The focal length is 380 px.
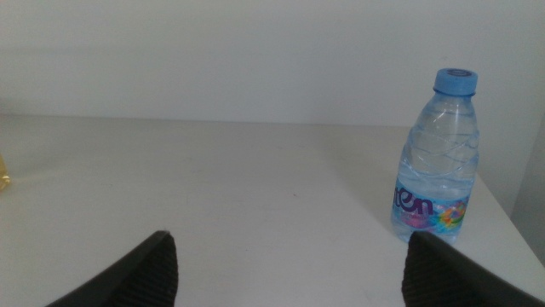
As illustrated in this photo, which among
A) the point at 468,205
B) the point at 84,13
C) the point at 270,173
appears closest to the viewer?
the point at 468,205

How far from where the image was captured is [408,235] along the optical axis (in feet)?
1.21

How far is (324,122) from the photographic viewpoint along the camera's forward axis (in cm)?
64.1

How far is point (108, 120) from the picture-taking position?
65.5cm

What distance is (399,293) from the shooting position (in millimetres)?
325

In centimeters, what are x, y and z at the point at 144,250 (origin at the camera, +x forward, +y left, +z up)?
(9.9, 3.3, -2.5)

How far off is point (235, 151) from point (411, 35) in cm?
30.6

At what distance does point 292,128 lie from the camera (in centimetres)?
62.6

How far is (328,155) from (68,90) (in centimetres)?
45.6

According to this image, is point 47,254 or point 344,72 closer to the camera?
point 47,254

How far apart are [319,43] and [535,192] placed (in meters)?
0.41

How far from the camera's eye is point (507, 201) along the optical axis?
673mm

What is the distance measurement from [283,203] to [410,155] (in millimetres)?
156

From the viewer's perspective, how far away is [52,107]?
2.226 ft

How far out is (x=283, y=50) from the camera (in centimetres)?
59.2

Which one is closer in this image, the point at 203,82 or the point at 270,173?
the point at 270,173

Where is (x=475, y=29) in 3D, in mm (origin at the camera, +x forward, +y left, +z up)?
(549, -288, 176)
